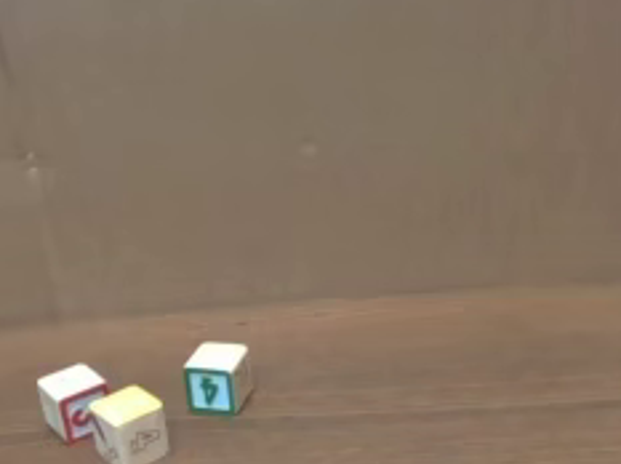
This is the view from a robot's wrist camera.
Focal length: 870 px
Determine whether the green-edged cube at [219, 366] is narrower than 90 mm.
Yep.

